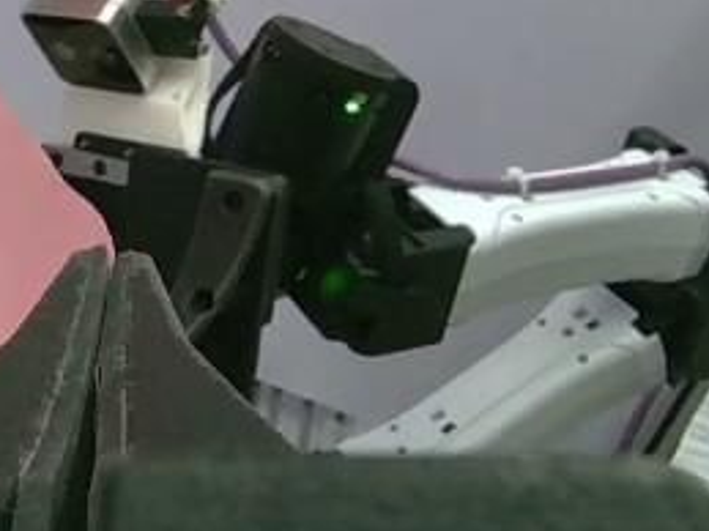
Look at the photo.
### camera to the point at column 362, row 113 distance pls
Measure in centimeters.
That's 43.3 centimeters.

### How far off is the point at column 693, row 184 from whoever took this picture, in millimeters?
About 624 millimeters.

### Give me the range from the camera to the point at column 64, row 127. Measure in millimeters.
Looks like 394 millimeters.

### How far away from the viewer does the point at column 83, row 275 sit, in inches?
5.1 inches, roughly.

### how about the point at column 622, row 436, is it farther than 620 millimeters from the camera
Yes

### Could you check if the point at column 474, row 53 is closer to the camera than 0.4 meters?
No

